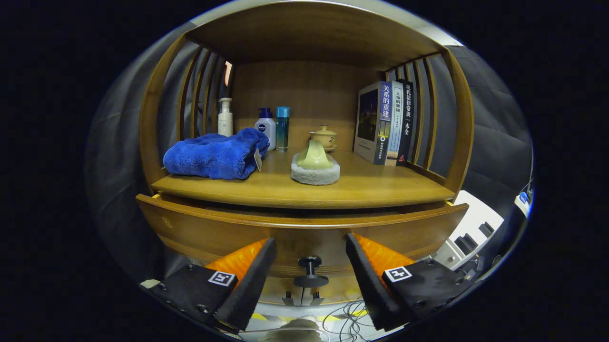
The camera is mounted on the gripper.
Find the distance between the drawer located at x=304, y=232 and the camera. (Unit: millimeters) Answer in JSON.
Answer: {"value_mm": 130}
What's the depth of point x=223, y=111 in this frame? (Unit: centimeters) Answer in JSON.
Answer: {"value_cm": 34.0}
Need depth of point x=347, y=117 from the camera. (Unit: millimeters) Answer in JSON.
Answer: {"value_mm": 447}
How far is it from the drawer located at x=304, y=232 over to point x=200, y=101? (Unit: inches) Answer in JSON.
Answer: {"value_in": 15.0}
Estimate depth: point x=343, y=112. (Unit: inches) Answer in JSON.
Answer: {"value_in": 17.3}
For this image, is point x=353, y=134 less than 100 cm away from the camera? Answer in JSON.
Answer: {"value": true}
